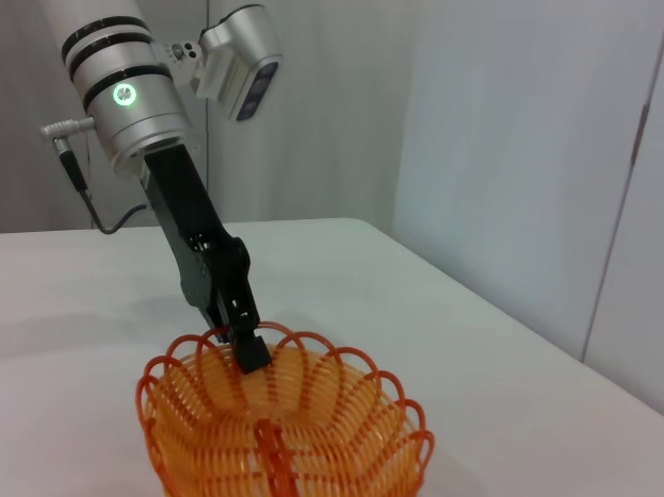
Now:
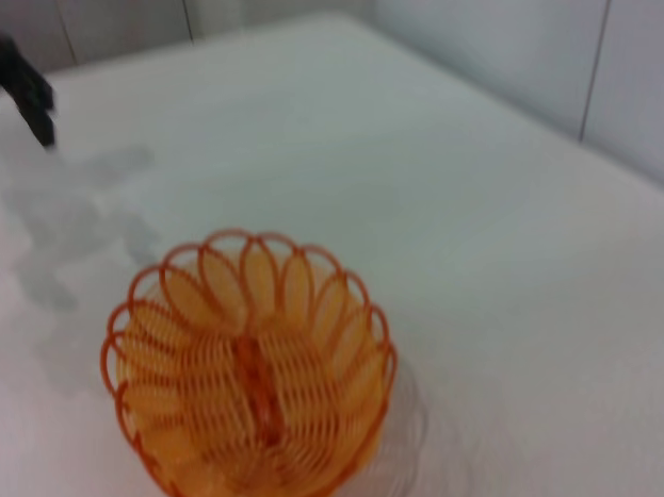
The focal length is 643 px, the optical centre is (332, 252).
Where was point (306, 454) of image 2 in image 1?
out of view
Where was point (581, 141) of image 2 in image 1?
[582, 361]
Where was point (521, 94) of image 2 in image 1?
[525, 314]
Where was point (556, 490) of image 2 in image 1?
out of view
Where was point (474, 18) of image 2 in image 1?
[485, 243]
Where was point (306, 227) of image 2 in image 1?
hidden
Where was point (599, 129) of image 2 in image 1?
[600, 355]
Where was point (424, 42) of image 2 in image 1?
[435, 258]
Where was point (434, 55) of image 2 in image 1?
[443, 271]
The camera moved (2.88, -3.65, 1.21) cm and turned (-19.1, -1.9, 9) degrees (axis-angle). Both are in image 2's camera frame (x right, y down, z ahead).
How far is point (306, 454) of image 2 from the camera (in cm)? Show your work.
In image 1: out of view, so can't triangulate
Depth ≈ 31.7 cm
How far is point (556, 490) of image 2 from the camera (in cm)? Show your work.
In image 1: out of view, so can't triangulate
Depth ≈ 31.6 cm
